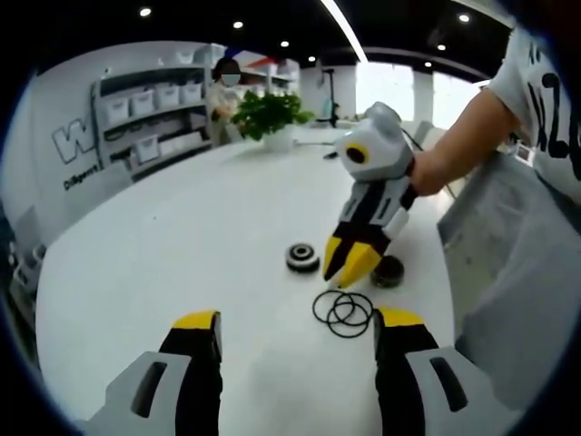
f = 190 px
1. how about point (213, 189), is it farther than 780 millimeters from the camera
Return a boolean.
false
2. Depth reading at point (258, 378) (mm)?
126 millimeters
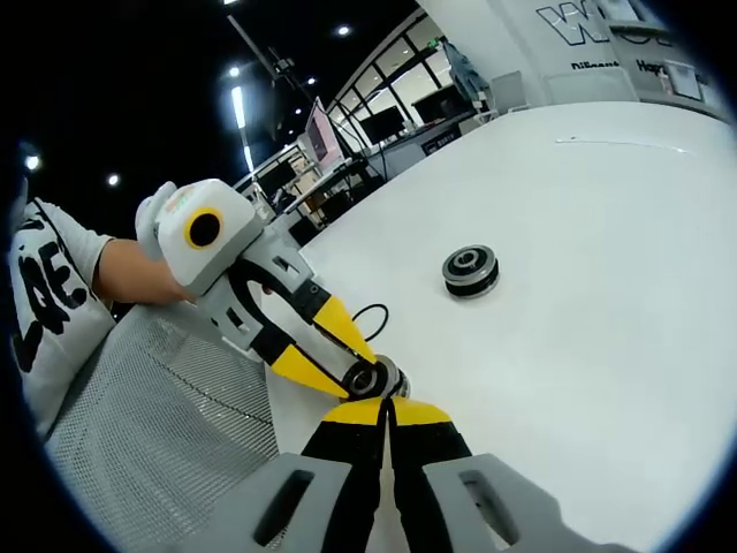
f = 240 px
3. how about point (440, 236), is it farther than 100 millimeters from the camera
Return a boolean.
true
4. Depth reading at point (184, 232) (mm)?
92 millimeters
